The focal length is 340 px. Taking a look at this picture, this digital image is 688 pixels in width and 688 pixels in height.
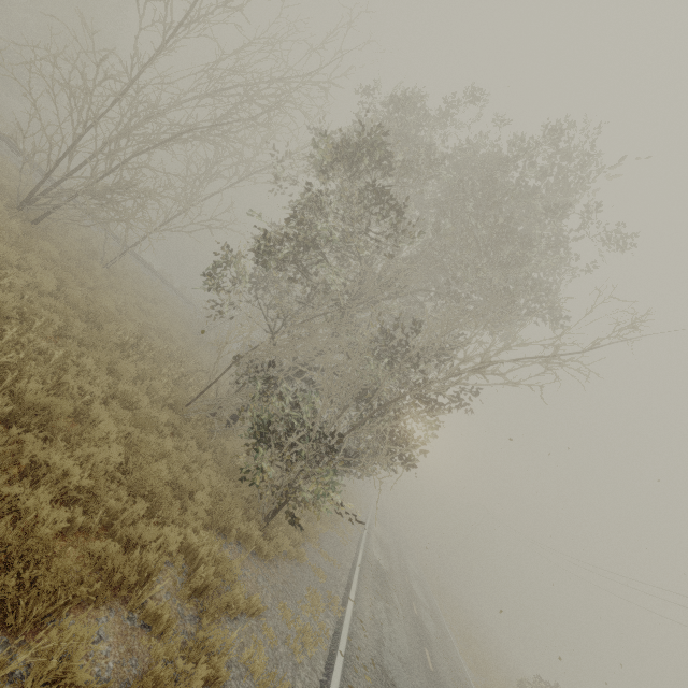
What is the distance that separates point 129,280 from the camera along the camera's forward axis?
2095 centimetres

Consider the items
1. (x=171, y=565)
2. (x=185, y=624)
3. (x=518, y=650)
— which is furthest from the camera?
(x=518, y=650)

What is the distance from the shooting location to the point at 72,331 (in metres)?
8.77

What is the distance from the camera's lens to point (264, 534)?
9.60m

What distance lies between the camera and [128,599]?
4465 millimetres

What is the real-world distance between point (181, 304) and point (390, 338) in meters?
28.6

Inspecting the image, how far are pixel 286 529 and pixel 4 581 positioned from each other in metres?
8.21

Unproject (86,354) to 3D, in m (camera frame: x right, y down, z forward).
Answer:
(-6.13, 0.24, 8.19)

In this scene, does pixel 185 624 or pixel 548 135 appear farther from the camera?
pixel 548 135

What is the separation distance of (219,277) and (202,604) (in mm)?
8432

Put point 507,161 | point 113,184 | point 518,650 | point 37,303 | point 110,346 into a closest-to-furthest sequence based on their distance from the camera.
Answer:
point 37,303 < point 110,346 < point 507,161 < point 113,184 < point 518,650

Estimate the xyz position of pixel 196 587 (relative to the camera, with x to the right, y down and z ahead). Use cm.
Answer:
(-230, 378, 534)

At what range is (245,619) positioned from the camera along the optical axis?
6.08 meters

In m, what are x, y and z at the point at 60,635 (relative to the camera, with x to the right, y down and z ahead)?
(-2.48, 2.56, 3.01)

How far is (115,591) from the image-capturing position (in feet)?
13.5

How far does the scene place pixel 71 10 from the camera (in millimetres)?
32906

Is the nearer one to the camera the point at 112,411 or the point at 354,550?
the point at 112,411

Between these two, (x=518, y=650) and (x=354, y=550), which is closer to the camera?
(x=354, y=550)

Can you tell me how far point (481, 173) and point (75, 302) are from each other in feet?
44.8

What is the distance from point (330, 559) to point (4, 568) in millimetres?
11134

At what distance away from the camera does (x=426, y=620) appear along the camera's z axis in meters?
17.1

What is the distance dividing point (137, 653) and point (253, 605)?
267 centimetres
